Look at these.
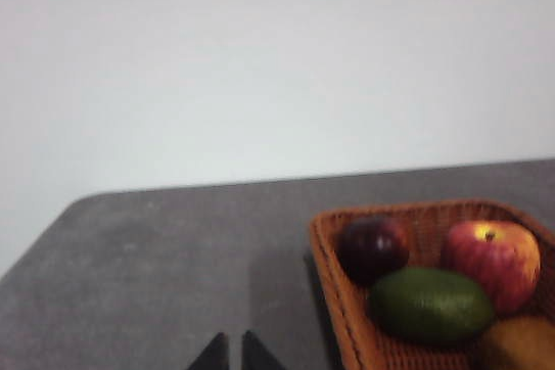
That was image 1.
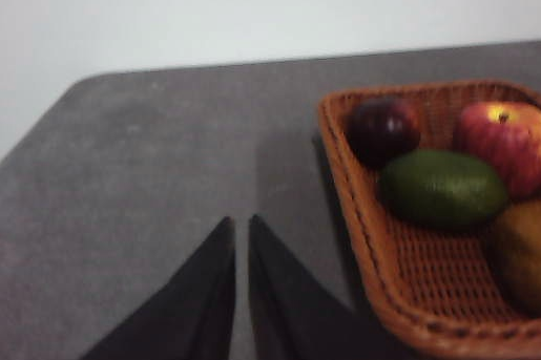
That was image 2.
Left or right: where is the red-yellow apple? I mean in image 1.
Right.
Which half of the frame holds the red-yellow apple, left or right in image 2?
Right.
